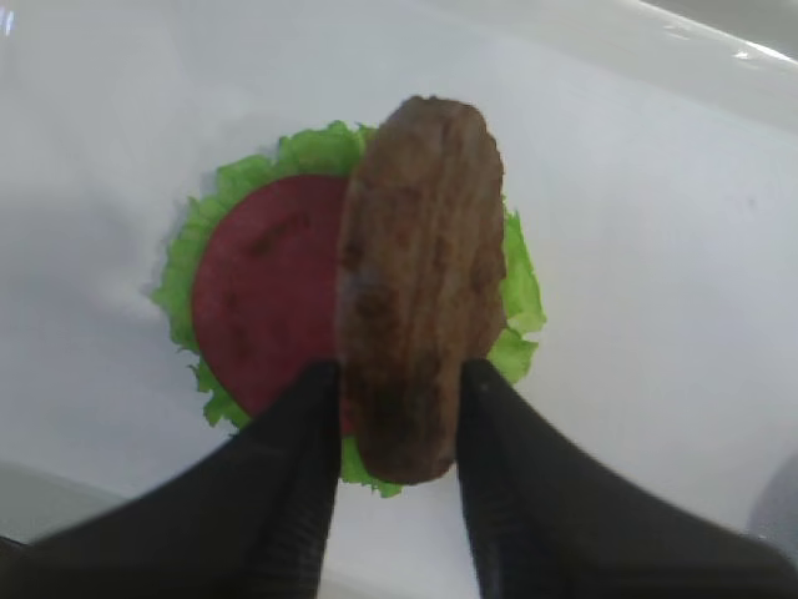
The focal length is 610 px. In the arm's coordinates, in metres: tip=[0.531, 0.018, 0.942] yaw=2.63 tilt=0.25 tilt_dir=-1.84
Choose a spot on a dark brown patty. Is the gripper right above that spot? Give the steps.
Dark brown patty: pixel (417, 300)
Going straight down, the gripper lands at: (401, 449)
Gap right in the image ≈ 0.003 m
Gap up in the image ≈ 0.031 m
Image right, in the arm's axes = (cos(yaw), sin(yaw)) = (cos(2.63), sin(2.63)) = (-0.872, 0.490)
Image up, in the arm's axes = (-sin(yaw), cos(yaw)) = (-0.490, -0.872)
Move = gap right × image right + gap up × image up = 0.003 × (-0.872, 0.490) + 0.031 × (-0.490, -0.872) = (-0.018, -0.026) m
New position = tip + move = (0.531, 0.018) + (-0.018, -0.026) = (0.513, -0.008) m
Distance to move = √((-0.018)² + (-0.026)²) = 0.032 m
Lined up (within 0.02 m)? 0.032 ≥ 0.02, so no
